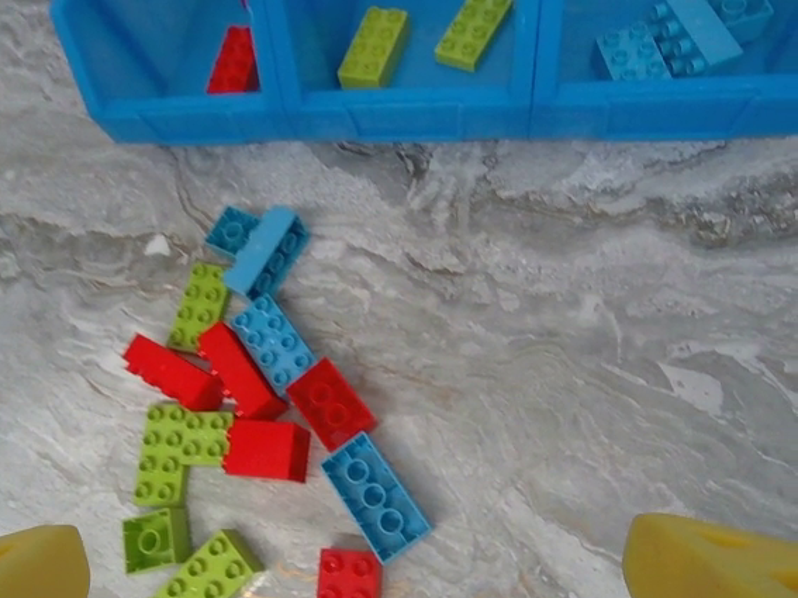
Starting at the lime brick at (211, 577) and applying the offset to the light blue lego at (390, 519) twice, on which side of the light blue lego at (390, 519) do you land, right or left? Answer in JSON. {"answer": "right"}
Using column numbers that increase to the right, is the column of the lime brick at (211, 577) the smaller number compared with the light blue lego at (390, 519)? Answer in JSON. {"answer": "yes"}
